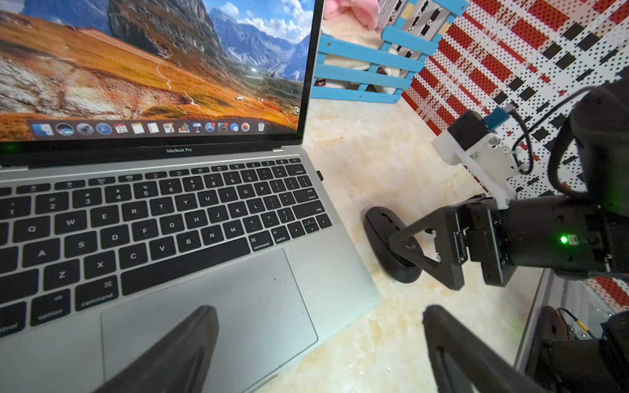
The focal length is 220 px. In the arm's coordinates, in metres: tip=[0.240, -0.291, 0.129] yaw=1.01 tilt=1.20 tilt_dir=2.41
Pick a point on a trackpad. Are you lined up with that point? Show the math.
Trackpad: at (265, 325)
Going straight down, the gripper lands at: (258, 350)
Offset right in the image ≈ 0.002 m
Offset up in the image ≈ 0.017 m
Image right, in the arm's axes = (cos(yaw), sin(yaw)) = (cos(1.01), sin(1.01)) = (0.532, 0.847)
Image up, in the arm's axes = (-sin(yaw), cos(yaw)) = (-0.847, 0.532)
Move = offset right × image right + offset up × image up = 0.002 × (0.532, 0.847) + 0.017 × (-0.847, 0.532) = (-0.013, 0.011) m
New position = tip + move = (0.240, -0.291) + (-0.013, 0.011) = (0.227, -0.280) m
Length of the move = √((-0.013)² + 0.011²) = 0.017 m
Lined up (within 0.02 m)? 0.017 < 0.02, so yes
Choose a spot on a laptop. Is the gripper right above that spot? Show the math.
Laptop: at (167, 208)
Going straight down, the gripper lands at: (258, 350)
Offset right in the image ≈ -0.101 m
Offset up in the image ≈ 0.096 m
Image right, in the arm's axes = (cos(yaw), sin(yaw)) = (cos(1.01), sin(1.01)) = (0.532, 0.847)
Image up, in the arm's axes = (-sin(yaw), cos(yaw)) = (-0.847, 0.532)
Move = offset right × image right + offset up × image up = -0.101 × (0.532, 0.847) + 0.096 × (-0.847, 0.532) = (-0.135, -0.034) m
New position = tip + move = (0.240, -0.291) + (-0.135, -0.034) = (0.105, -0.325) m
Length of the move = √((-0.135)² + (-0.034)²) = 0.139 m
Lined up (within 0.02 m)? 0.139 ≥ 0.02, so no
